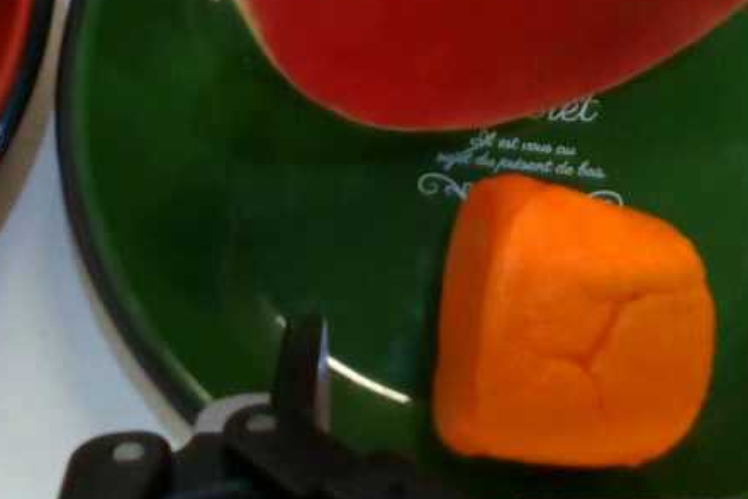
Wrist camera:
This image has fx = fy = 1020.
To move the dark green plate at column 245, row 199 to the centre of the picture, should it be slid right or left?

right

Pushing the dark green plate at column 245, row 199 leftward: does that bring it nearer the image centre?

no

If each half of the frame held a separate inventory, which half's inventory, left or right, would contain the orange block-shaped fruit at column 574, row 326?

right

